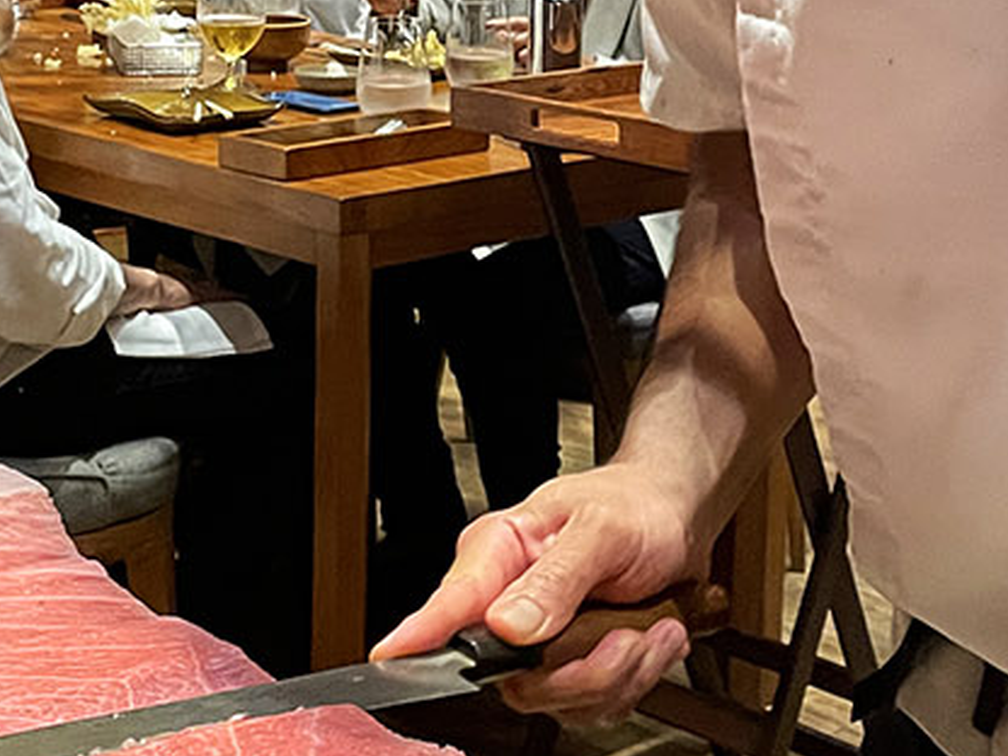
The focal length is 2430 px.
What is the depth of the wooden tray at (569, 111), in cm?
304.5
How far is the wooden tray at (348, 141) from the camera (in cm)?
322.7
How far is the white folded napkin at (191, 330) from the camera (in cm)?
341.4
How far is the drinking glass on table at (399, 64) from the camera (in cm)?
362.9
